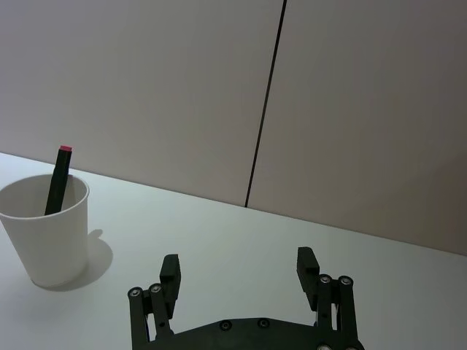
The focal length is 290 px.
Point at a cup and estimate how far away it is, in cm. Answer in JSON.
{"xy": [51, 242], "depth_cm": 30.2}
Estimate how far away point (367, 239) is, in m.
0.500
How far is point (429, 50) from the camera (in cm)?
35.8
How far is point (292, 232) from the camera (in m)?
0.491
